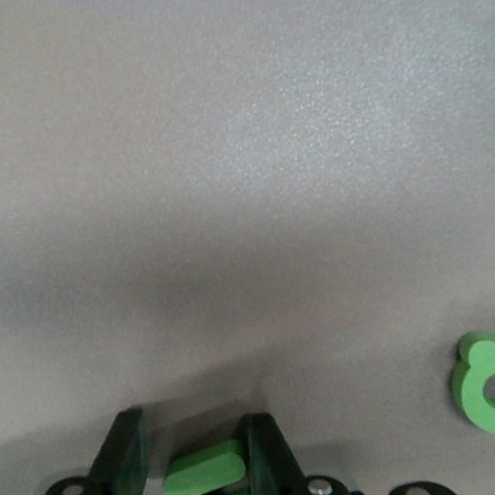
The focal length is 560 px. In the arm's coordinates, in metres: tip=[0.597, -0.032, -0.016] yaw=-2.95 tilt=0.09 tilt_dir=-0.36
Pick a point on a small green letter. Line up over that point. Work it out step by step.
Small green letter: pixel (211, 491)
Where the gripper would land: (198, 443)
Error right in the image ≈ 0.006 m
Error up in the image ≈ -0.008 m
Image right, in the arm's axes = (cos(yaw), sin(yaw)) = (cos(-2.95), sin(-2.95)) = (-0.982, -0.190)
Image up, in the arm's axes = (-sin(yaw), cos(yaw)) = (0.190, -0.982)
Move = error right × image right + error up × image up = 0.006 × (-0.982, -0.190) + (-0.008) × (0.190, -0.982) = (-0.007, 0.007) m
Target = tip + move = (0.597, -0.032) + (-0.007, 0.007) = (0.590, -0.025) m
Length of the move = √((-0.007)² + 0.007²) = 0.010 m
Lined up before the move (within 0.02 m)? 0.010 < 0.02, so yes
